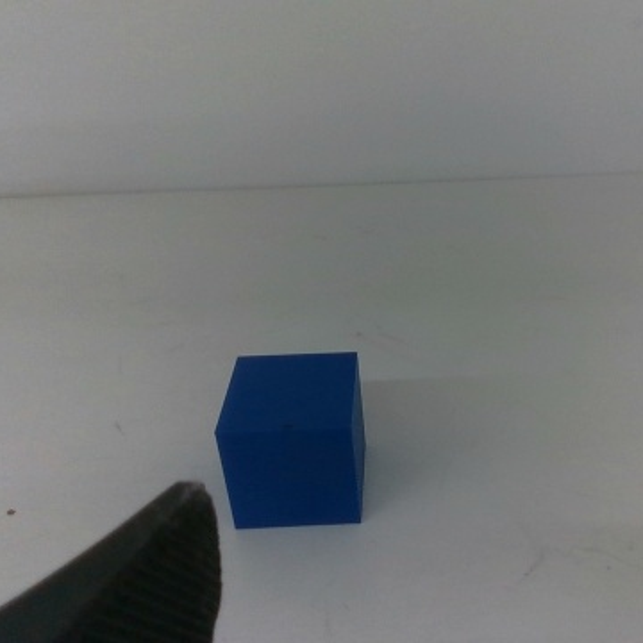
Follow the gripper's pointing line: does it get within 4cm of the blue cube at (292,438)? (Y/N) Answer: N
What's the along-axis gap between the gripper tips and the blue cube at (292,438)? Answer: 0.163m in the pointing direction.
